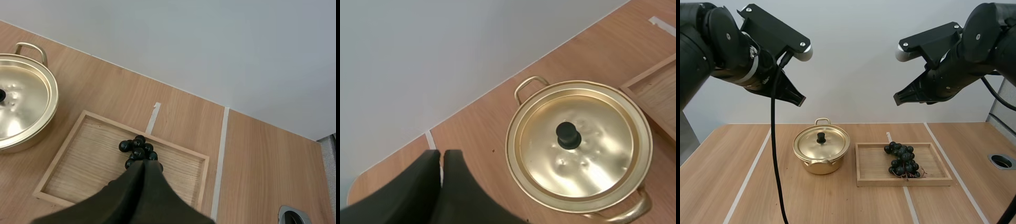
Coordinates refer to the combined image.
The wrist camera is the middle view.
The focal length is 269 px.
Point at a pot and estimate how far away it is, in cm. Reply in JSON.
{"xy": [632, 185], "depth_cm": 26.9}
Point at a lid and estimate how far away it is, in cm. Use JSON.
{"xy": [593, 161], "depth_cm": 30.1}
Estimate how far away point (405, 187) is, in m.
0.079
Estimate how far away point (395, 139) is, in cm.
53.2
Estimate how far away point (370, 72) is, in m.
0.406
